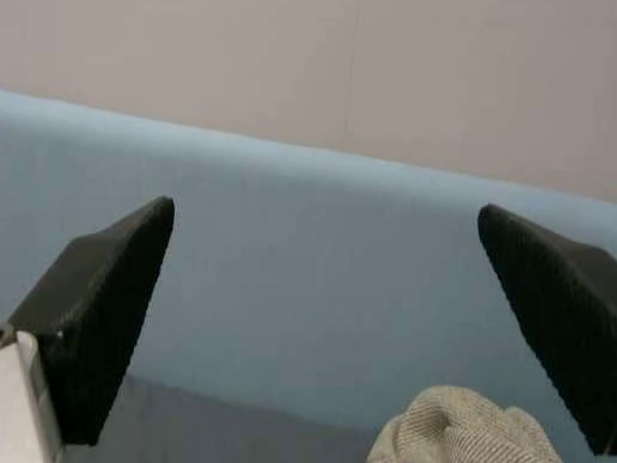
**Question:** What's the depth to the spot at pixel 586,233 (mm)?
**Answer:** 709 mm.

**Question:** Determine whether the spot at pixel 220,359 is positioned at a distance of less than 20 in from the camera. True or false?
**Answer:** False.

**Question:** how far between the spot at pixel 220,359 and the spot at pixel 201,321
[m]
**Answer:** 0.067 m.

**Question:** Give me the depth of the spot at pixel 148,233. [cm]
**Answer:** 10.6 cm.

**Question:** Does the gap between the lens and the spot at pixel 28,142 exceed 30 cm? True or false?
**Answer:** True.

